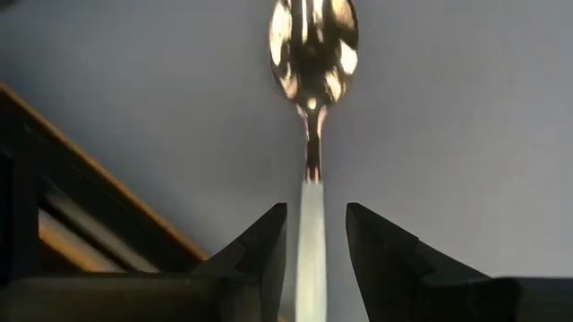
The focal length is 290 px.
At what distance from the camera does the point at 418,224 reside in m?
0.121

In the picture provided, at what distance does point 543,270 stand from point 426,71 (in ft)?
0.364

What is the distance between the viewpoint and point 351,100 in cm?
9.8

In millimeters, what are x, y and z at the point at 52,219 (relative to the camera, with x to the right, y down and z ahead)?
(-81, 19, 99)

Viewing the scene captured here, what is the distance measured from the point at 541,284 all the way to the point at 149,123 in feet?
0.360

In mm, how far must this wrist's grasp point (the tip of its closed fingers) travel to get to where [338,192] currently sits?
13

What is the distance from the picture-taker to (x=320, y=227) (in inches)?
4.49

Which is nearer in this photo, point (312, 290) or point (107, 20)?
point (107, 20)

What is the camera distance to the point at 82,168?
0.334 feet

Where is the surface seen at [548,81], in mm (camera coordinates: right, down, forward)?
(86, -27, 95)

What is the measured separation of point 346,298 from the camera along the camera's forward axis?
13.9cm

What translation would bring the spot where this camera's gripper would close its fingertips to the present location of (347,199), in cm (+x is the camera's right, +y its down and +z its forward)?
(1.3, -0.5, 0.6)

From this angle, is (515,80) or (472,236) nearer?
(515,80)

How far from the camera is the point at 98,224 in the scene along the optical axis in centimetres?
10.1

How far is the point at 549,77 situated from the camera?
0.094m

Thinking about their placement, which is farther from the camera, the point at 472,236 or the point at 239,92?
the point at 472,236

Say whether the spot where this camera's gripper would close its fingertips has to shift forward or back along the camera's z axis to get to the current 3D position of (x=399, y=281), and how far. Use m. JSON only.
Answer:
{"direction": "back", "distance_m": 0.044}

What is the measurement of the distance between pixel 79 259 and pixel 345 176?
0.102 metres

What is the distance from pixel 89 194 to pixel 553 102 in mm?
163

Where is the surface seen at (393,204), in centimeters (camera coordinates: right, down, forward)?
(4.2, 1.6, 11.7)

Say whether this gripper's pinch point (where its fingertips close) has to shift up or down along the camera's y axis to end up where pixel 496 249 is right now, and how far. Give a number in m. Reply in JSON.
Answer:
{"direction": "down", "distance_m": 0.019}

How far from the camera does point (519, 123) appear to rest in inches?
3.98

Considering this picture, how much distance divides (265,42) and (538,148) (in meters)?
0.105

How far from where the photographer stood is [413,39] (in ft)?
0.295

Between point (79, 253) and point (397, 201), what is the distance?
121 millimetres
